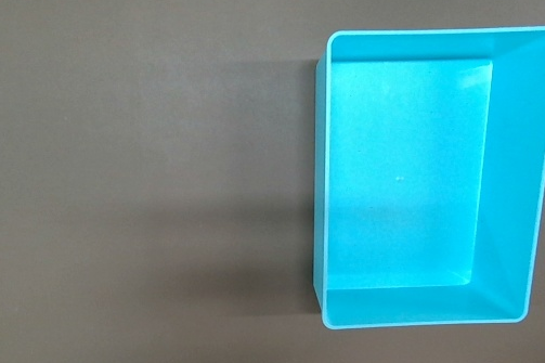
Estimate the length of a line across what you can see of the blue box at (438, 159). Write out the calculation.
Physical span: about 31.7 cm
Endpoints: (436, 323), (440, 31)
Span in pixels = sqrt((440 - 436)^2 + (323 - 31)^2) = 292 px
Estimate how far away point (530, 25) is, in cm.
50.7
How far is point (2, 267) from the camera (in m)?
0.561
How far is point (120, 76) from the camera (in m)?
0.513
